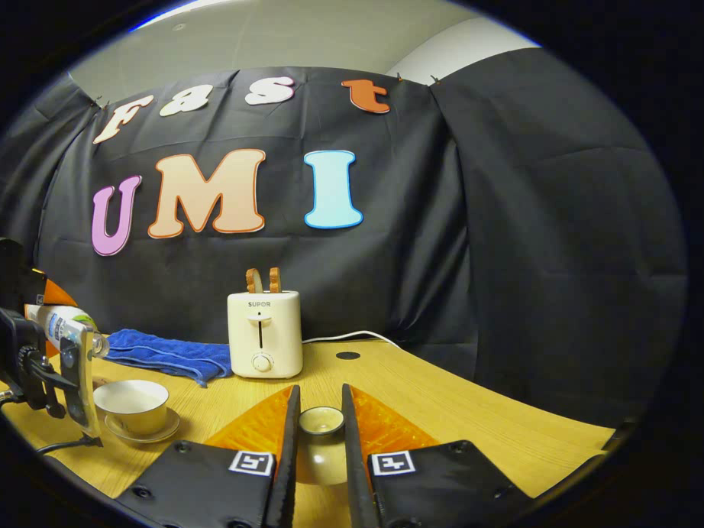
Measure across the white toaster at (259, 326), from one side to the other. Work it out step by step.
True size ~ 13.1 cm
Edges: (227, 328), (300, 325)
Size in the image = sqrt((300 - 227)**2 + (328 - 325)**2) = 73 px
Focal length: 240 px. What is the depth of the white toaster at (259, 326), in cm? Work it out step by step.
Depth = focal length * true size / size in the image = 240 * 13.1 / 73 = 43.1 cm
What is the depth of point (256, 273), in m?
0.53
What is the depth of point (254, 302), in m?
0.40
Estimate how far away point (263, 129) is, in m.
0.70
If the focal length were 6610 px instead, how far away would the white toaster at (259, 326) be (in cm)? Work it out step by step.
Depth = focal length * true size / size in the image = 6610 * 13.1 / 73 = 1186.2 cm
